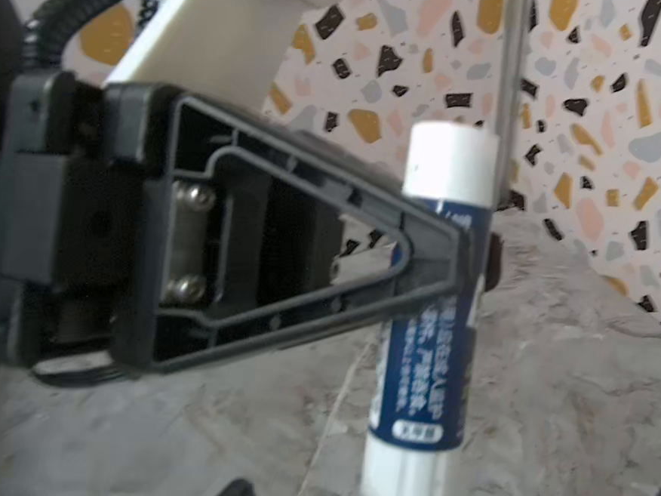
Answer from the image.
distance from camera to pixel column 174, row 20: 16 centimeters.
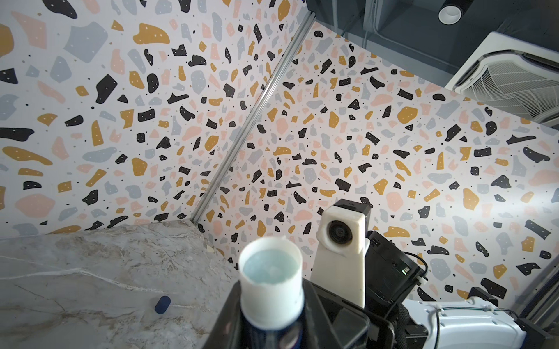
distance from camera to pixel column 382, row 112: 72 centimeters.
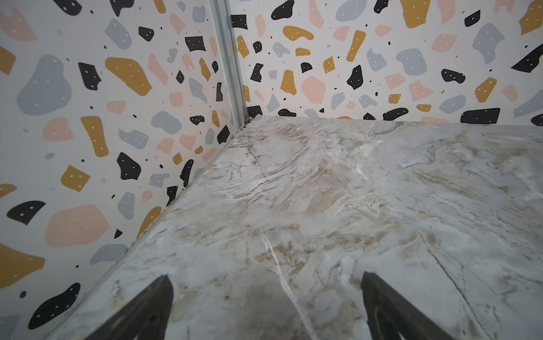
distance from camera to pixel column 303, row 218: 25 centimeters.
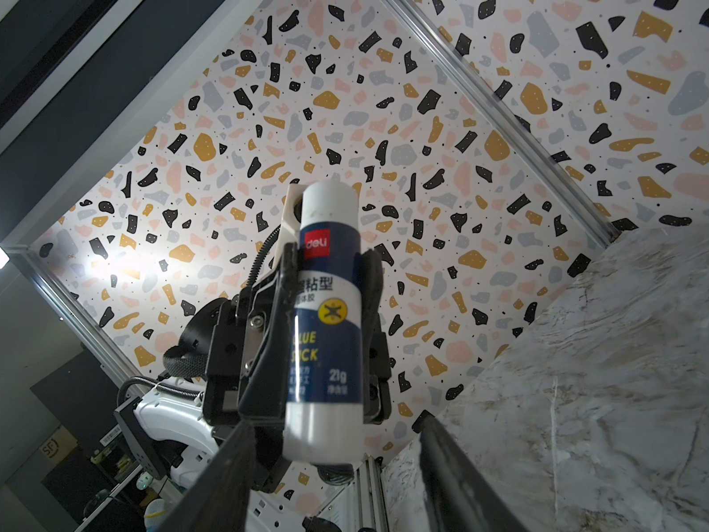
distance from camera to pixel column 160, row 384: 39 centimeters.
